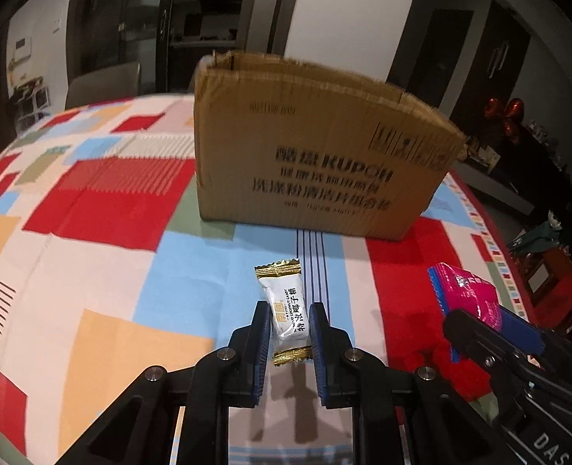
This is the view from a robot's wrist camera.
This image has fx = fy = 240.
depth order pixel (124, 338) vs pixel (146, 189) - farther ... pixel (146, 189)
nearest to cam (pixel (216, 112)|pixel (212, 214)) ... pixel (216, 112)
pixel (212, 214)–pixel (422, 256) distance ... 25 cm
